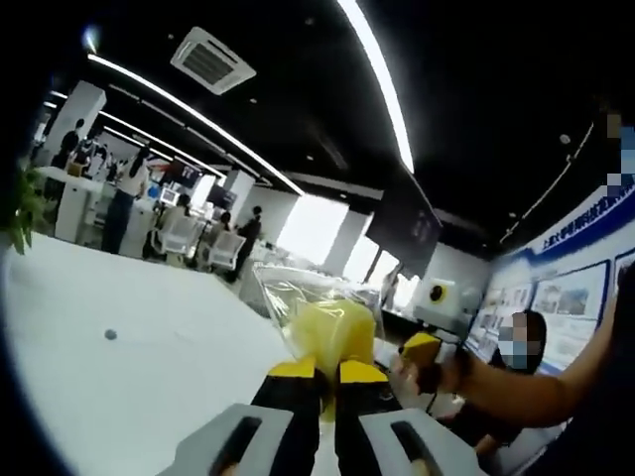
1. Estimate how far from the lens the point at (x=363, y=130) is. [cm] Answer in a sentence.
The z-distance from the camera to the point at (x=363, y=130) is 203.1cm.
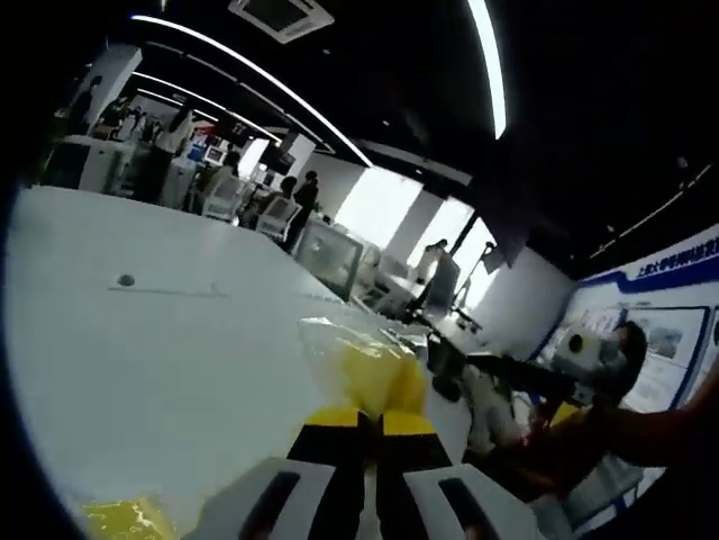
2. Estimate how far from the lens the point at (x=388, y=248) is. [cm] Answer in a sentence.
The z-distance from the camera to the point at (x=388, y=248) is 340.5cm.
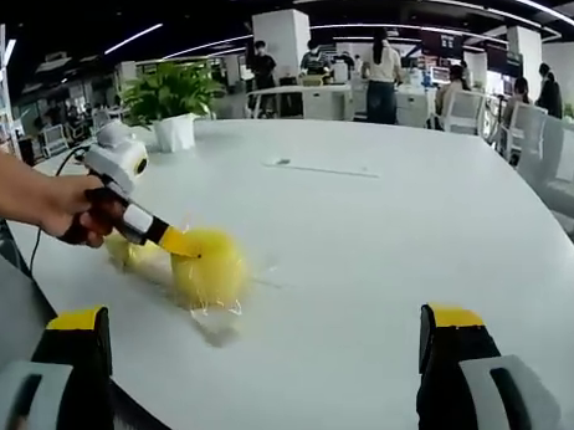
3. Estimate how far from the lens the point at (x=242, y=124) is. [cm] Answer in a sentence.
The z-distance from the camera to the point at (x=242, y=124) is 122.2cm.
